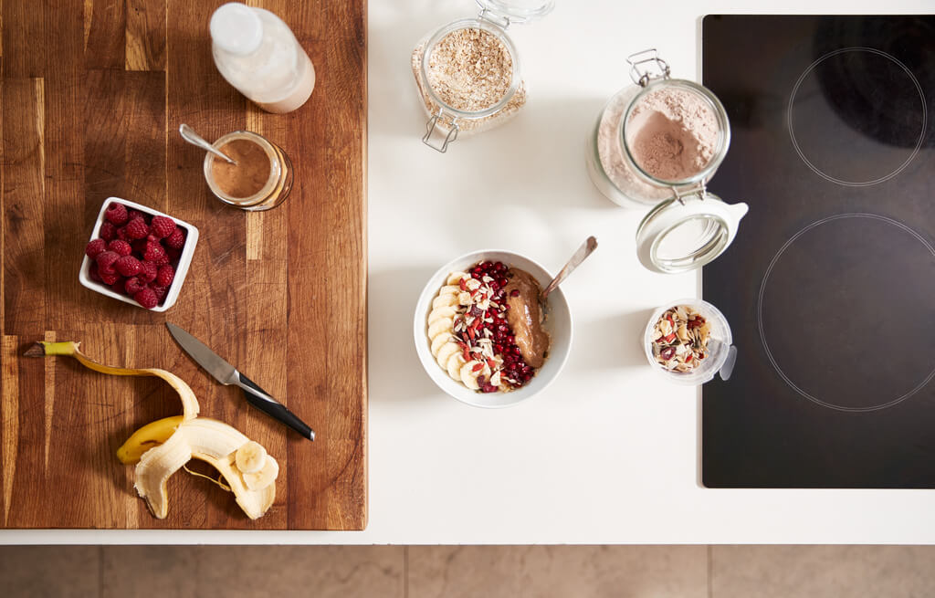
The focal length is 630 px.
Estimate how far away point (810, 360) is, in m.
0.696
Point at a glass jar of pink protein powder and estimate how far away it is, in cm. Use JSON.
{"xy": [666, 165], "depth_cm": 60.1}
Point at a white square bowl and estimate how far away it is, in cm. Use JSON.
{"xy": [179, 268], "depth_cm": 62.1}
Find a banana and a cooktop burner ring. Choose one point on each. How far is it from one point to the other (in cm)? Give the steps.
Banana: at (183, 444), depth ~ 61.6 cm
Cooktop burner ring: at (839, 178), depth ~ 69.4 cm
Difference across the image ~ 73.6 cm
Depth difference = 69.4 - 61.6 = 7.8 cm
Total distance = sqrt(difference across the image**2 + depth difference**2) = sqrt(73.6**2 + 7.8**2) = 74.0 cm
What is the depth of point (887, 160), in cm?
69.4
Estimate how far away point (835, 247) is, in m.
0.695
